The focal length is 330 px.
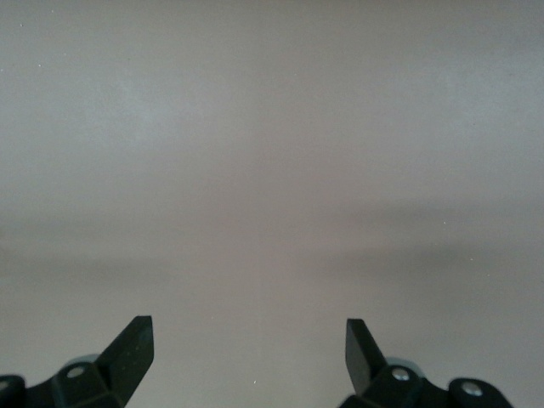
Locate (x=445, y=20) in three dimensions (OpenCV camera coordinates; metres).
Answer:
(0.250, -0.269, 0.475)

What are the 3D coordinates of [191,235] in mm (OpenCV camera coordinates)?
(-135, 50, 539)

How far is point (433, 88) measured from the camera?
0.49m

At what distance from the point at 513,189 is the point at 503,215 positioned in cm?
4.4

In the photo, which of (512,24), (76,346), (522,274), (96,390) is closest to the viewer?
(96,390)

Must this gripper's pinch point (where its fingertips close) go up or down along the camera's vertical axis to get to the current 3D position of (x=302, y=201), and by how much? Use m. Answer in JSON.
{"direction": "up", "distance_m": 0.067}

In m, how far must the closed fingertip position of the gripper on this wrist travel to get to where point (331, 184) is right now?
0.38

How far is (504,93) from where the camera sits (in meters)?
0.49

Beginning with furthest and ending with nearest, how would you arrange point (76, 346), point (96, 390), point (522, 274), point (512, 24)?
1. point (76, 346)
2. point (522, 274)
3. point (512, 24)
4. point (96, 390)

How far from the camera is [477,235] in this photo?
1.737 feet

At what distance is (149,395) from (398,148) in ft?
2.00

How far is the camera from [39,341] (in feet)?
1.89

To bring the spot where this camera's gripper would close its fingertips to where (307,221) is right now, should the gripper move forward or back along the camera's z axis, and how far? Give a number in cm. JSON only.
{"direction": "forward", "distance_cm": 36.7}

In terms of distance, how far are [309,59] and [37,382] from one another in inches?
28.76

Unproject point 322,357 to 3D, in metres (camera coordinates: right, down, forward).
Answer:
(0.085, 0.266, 0.573)

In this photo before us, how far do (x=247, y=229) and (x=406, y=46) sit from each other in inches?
14.44

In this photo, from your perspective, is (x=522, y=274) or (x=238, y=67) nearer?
(x=238, y=67)

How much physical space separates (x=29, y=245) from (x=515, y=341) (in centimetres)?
84.2

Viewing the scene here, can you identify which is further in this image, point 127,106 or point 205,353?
point 205,353

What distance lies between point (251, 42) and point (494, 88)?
37.1 cm

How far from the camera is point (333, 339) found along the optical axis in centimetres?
56.7

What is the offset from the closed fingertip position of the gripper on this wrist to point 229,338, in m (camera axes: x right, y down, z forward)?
(-0.066, 0.172, 0.407)

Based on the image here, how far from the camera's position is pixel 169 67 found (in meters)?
0.49

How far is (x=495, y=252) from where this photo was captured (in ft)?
1.75

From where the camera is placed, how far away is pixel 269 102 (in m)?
0.50

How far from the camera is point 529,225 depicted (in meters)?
0.53
